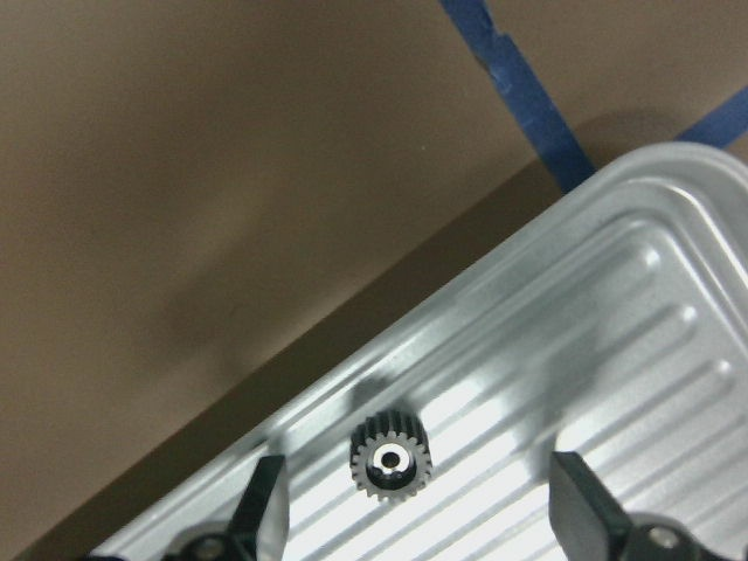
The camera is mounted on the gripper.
Prompt: Homework: in the wrist camera image, how far above or below the gripper axis is the gear (inches)?
Response: up 0.5 inches

Prompt: Measure the sideways offset of the gear from the jaws. (in inches)
Response: left 0.3 inches

